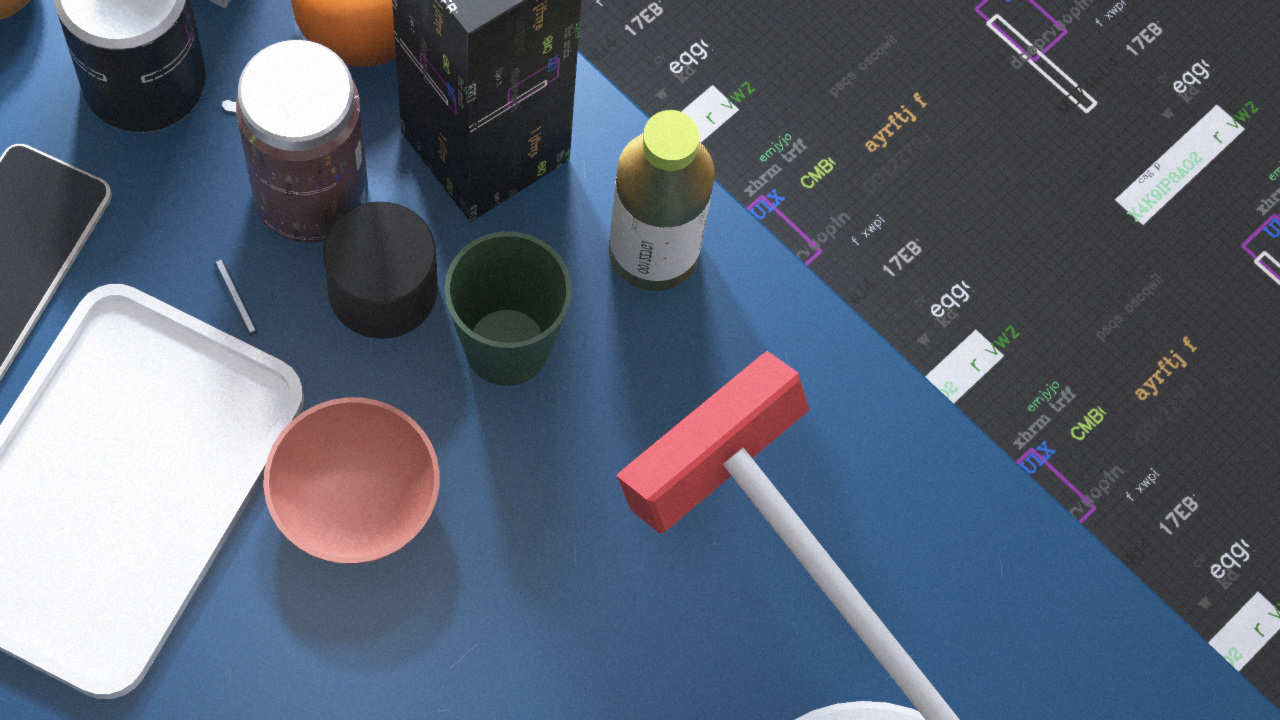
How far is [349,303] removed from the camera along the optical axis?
1397 millimetres

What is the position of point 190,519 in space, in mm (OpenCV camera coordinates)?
(-251, 89, 1385)

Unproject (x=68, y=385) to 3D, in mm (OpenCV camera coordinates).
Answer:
(-325, 15, 1410)

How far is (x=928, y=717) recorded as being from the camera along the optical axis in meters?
1.086

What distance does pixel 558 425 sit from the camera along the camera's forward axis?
1.422 metres

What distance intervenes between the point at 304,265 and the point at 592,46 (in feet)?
3.640

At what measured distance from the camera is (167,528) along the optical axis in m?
1.382

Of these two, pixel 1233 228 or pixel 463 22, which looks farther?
pixel 1233 228

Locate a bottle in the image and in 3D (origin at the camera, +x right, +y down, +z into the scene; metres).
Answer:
[661, 203], at (0.012, -0.086, 1.355)

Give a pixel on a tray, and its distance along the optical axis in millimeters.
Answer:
[127, 482], 1391 millimeters

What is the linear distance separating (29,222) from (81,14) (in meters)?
0.136

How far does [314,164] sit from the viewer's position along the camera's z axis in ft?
4.453

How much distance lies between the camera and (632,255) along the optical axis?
55.93 inches

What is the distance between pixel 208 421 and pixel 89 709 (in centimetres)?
17.5

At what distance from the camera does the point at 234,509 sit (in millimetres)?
1380

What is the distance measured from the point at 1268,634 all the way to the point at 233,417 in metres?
1.251

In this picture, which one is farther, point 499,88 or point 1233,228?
point 1233,228

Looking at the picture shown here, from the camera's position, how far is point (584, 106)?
1500 millimetres

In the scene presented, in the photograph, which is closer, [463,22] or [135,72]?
[463,22]
